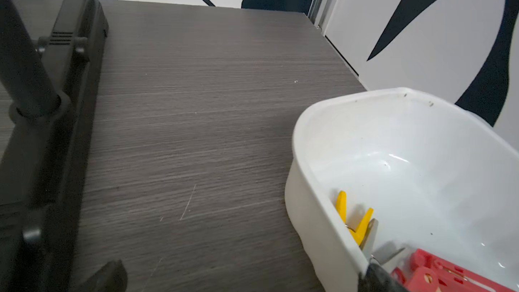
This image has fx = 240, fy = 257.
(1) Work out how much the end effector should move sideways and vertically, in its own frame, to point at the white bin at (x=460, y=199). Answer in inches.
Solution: right: 6.5; down: 1.6
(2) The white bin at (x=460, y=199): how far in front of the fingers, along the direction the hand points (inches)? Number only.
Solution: 3.5
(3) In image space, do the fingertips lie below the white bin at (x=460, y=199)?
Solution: yes
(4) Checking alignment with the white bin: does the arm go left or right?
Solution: right
